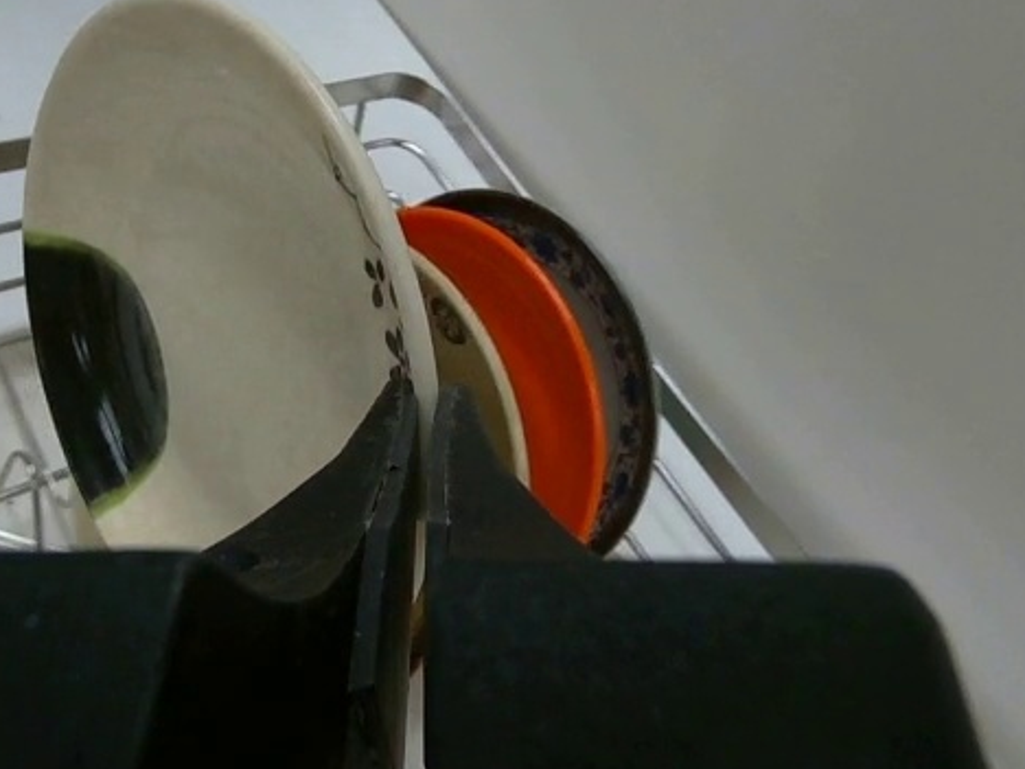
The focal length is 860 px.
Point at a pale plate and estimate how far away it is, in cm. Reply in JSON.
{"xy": [222, 296], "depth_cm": 20.1}
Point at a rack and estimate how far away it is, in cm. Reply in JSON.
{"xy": [18, 511], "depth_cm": 32.5}
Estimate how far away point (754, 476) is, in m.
0.489
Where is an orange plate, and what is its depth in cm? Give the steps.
Position in the image: (528, 320)
Edges: (457, 214), (600, 498)
Span in pixels = sqrt((600 - 457)^2 + (498 - 214)^2) = 318 px
Actual span: about 10.2 cm
Depth = focal length * actual span / span in pixels = 860 * 10.2 / 318 = 27.6 cm
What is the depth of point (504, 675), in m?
0.031
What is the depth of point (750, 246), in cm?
44.1
